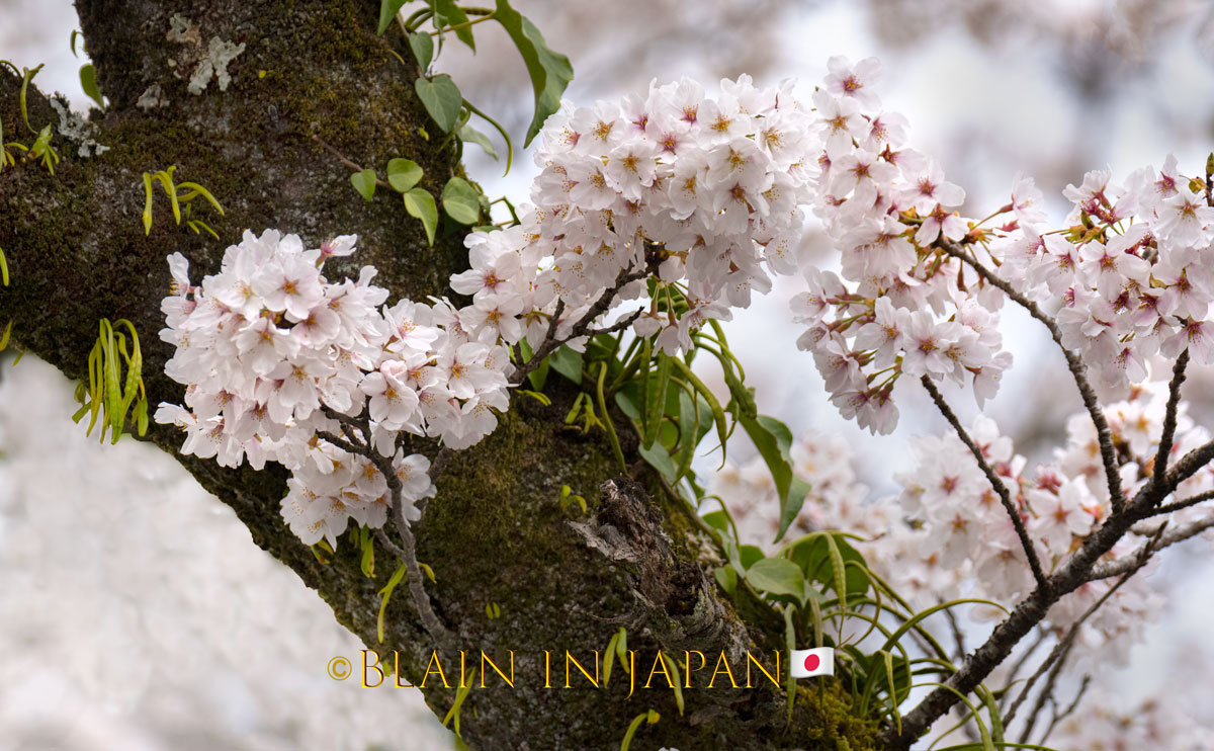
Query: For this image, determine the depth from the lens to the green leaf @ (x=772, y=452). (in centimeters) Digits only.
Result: 76
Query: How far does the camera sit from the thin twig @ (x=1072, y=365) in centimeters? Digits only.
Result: 66
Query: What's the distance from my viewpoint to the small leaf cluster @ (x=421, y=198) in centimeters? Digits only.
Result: 67
